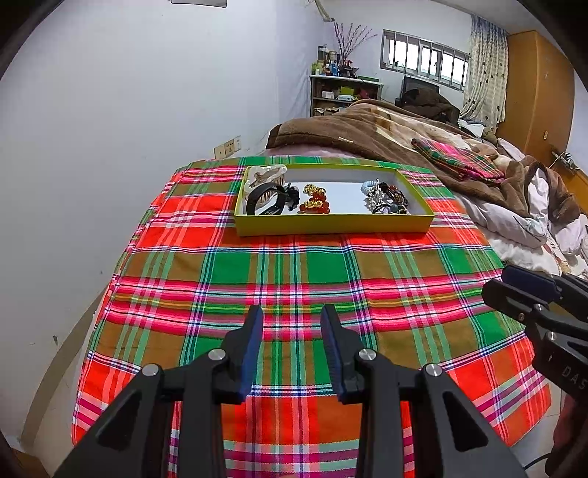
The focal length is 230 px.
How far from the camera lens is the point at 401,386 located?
0.063 meters

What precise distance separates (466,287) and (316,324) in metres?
0.205

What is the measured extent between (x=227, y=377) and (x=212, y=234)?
0.806ft

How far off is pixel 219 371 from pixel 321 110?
254.9 cm

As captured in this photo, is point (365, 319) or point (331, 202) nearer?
point (365, 319)

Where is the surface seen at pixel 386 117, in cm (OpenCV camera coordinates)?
(49.0, -69.2, 93.3)

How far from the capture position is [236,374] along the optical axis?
2.80 inches

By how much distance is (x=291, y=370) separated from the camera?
0.172m

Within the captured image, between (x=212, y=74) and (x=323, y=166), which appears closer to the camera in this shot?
(x=323, y=166)

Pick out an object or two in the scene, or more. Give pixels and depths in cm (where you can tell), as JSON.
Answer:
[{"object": "plaid cloth", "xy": [294, 279], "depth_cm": 24.1}, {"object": "black bracelet", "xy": [265, 199]}, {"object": "yellow tray", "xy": [333, 223], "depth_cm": 27.6}]

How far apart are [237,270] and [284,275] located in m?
0.053

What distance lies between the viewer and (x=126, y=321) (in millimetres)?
193

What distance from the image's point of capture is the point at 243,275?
245 millimetres

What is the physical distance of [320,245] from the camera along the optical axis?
27.5 centimetres

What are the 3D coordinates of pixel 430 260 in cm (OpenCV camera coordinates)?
(18.4, 1.0, 25.6)

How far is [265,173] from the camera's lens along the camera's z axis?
0.347 metres

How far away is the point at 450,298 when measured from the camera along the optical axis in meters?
0.215

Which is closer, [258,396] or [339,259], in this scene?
[258,396]
